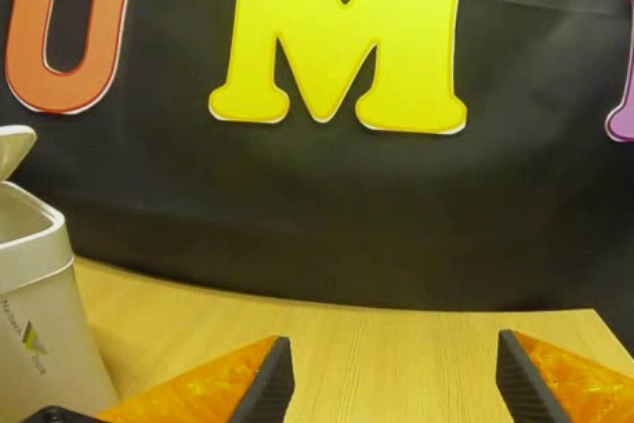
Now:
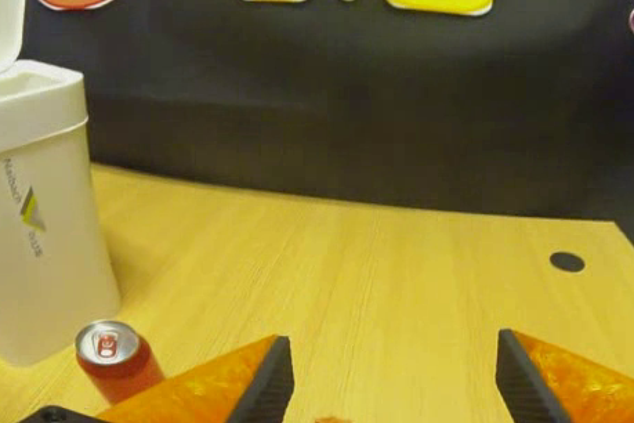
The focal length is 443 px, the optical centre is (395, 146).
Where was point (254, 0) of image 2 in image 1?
[229, 120]
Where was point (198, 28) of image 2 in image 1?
[176, 140]
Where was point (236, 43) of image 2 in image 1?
[214, 158]
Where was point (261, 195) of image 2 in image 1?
[247, 298]
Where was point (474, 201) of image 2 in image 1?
[453, 301]
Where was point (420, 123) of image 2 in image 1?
[398, 234]
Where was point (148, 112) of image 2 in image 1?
[131, 220]
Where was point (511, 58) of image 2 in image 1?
[487, 171]
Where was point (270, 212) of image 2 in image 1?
[255, 317]
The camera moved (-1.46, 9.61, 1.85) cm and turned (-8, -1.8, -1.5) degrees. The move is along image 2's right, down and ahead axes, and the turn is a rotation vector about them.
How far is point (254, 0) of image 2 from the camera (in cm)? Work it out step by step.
Match in image 1: (229, 120)
Lens distortion: too large to triangulate
Depth ≈ 58.8 cm
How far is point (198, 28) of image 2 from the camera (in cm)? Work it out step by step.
Match in image 1: (176, 140)
Lens distortion: too large to triangulate
Depth ≈ 60.6 cm
